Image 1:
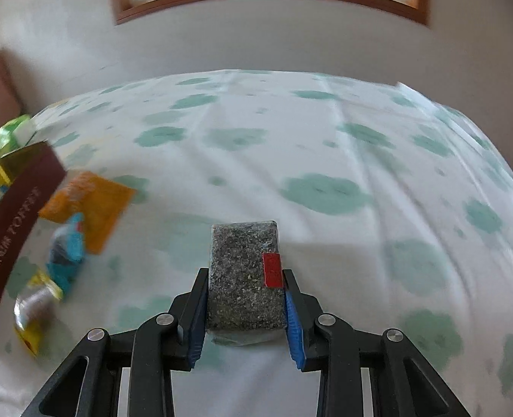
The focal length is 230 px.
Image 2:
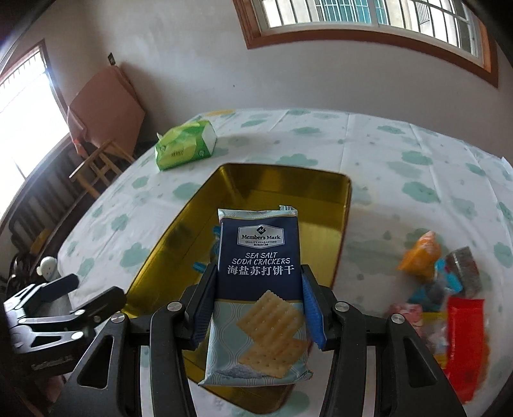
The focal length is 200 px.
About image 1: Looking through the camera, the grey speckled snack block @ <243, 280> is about 103 mm away.
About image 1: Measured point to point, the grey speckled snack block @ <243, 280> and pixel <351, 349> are 57 mm apart.
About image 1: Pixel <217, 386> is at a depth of 91 mm.
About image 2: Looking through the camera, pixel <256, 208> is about 267 mm away.
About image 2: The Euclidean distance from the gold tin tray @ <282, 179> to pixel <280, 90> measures 1100 mm.
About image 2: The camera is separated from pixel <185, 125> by 394 mm.
